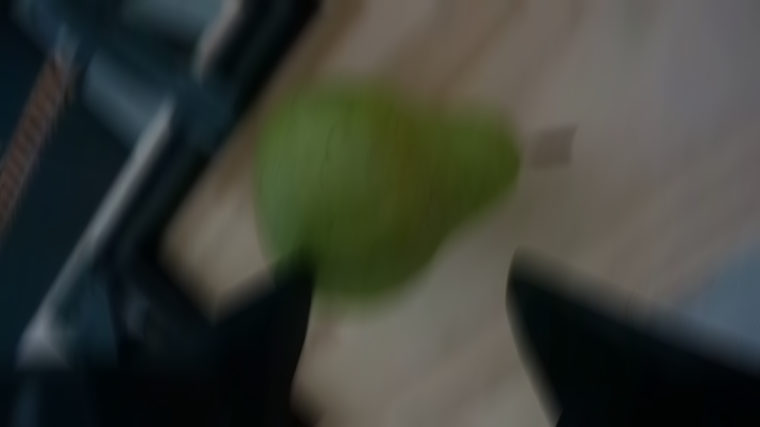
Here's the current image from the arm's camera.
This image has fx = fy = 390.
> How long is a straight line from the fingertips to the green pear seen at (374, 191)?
around 3.0 cm
